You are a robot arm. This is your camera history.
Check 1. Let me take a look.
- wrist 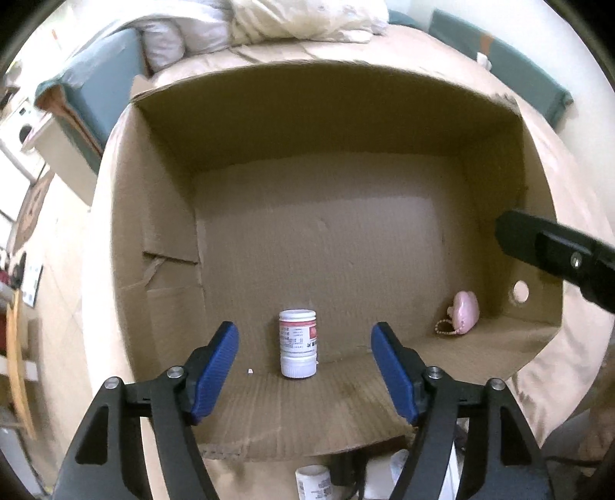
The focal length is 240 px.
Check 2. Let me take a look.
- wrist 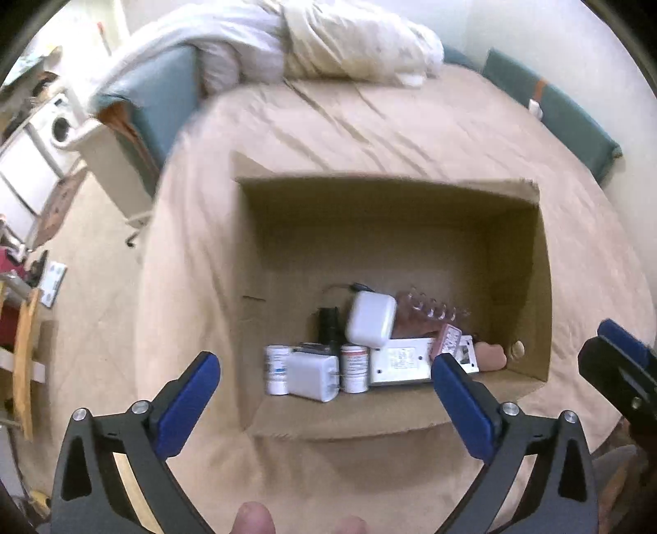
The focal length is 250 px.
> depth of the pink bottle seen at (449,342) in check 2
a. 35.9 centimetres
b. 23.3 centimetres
b
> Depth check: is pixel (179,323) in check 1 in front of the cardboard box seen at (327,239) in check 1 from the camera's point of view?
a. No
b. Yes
b
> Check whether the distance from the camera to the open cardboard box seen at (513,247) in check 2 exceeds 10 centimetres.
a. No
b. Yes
b
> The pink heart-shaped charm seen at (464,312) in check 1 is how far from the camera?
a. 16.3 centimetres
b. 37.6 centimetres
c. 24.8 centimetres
a
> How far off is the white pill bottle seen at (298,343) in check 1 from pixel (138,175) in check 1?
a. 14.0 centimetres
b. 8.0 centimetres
a
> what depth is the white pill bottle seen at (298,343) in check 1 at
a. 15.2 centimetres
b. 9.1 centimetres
a
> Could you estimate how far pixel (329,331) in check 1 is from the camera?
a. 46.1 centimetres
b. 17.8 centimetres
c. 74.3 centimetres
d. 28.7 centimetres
b
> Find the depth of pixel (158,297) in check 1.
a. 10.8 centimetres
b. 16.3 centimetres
a
